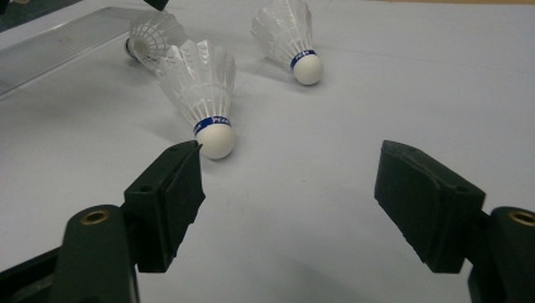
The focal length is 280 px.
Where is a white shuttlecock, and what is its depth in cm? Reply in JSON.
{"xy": [282, 30], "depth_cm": 24.0}
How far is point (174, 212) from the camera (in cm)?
7.2
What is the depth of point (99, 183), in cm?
18.9
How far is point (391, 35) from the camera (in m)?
0.297
